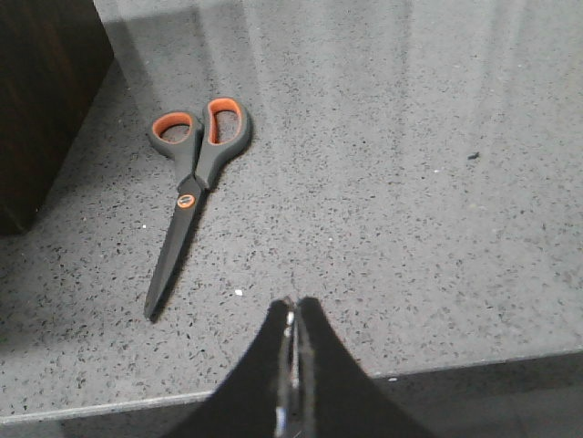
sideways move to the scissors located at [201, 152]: 6.3 cm to the left
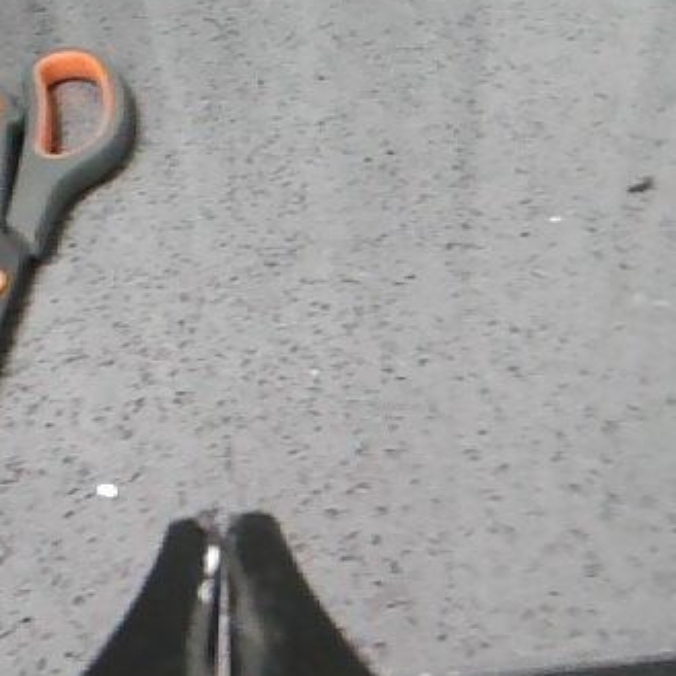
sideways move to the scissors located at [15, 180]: 6.3 cm to the left
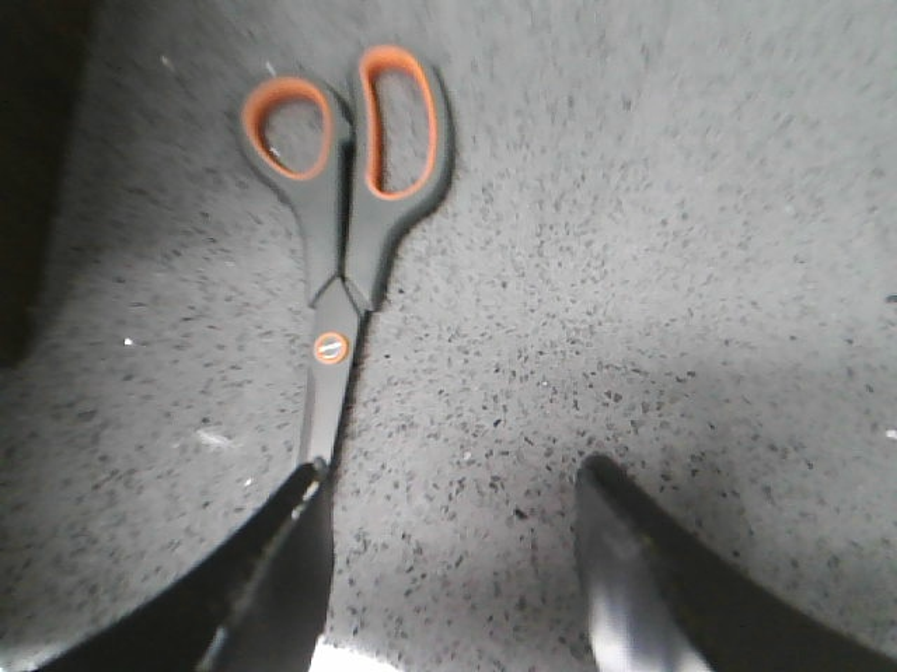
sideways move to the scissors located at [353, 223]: 3.3 cm to the left
